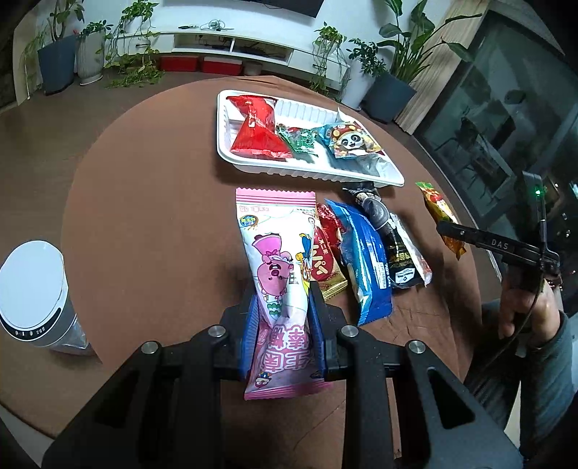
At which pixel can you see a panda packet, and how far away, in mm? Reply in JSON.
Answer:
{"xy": [349, 140], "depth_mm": 337}

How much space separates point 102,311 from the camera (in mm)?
113

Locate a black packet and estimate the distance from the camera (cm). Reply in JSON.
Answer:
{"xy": [394, 246], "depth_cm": 24.2}

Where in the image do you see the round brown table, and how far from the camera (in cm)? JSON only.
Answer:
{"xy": [151, 201], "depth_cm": 17.5}

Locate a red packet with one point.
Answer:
(256, 126)

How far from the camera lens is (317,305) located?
0.305 feet

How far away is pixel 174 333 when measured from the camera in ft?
0.419

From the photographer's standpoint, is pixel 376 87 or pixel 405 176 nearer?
pixel 405 176

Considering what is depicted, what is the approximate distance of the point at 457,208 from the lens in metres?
1.739

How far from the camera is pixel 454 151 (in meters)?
2.059

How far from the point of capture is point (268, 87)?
0.397 metres

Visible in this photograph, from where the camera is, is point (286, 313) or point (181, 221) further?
point (181, 221)

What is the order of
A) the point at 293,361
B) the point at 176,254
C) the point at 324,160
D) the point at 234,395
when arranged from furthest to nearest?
the point at 324,160 → the point at 176,254 → the point at 234,395 → the point at 293,361

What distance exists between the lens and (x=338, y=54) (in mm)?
1446

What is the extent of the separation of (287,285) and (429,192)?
0.870 ft

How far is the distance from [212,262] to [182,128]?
0.191m

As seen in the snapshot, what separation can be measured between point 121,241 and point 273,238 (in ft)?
0.428

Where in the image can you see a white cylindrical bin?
(31, 300)

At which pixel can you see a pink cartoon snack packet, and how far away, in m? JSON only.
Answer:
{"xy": [274, 260], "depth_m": 0.108}

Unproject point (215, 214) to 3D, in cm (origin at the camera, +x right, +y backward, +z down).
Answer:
(-6.5, -19.2, -1.8)

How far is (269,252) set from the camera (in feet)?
0.364

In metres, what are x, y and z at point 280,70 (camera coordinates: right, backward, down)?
(-0.061, -1.541, -1.384)

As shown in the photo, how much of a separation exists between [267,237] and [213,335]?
5.8 centimetres
